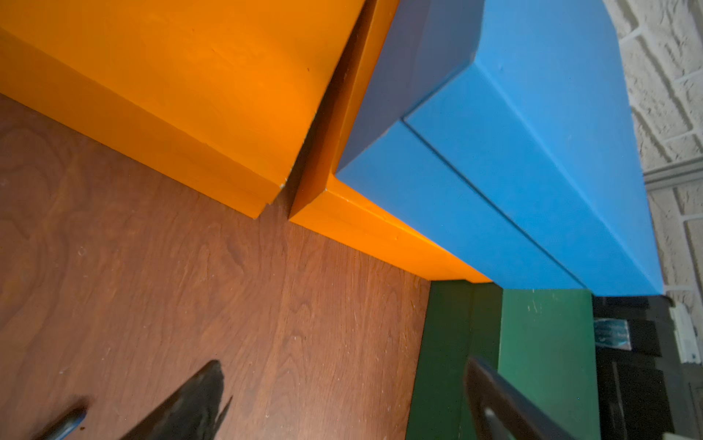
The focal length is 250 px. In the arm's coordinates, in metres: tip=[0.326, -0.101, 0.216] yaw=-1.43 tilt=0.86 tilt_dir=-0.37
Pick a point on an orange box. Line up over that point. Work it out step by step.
Orange box: pixel (330, 208)
Where the gripper would land: (253, 320)
Gap right in the image ≈ 0.045 m
Gap up in the image ≈ 0.099 m
Image right, in the arm's axes = (cos(yaw), sin(yaw)) = (cos(-1.43), sin(-1.43)) = (0.140, -0.990)
Image up, in the arm's axes = (-sin(yaw), cos(yaw)) = (0.990, 0.140)
Move = gap right · image right + gap up · image up = 0.045 · (0.140, -0.990) + 0.099 · (0.990, 0.140) = (0.104, -0.031) m
Target = tip + move = (0.326, -0.101) + (0.104, -0.031) = (0.430, -0.132) m
Distance to move = √(0.104² + (-0.031)²) = 0.109 m
Lined up already (within 0.02 m)? 0.109 ≥ 0.02, so no
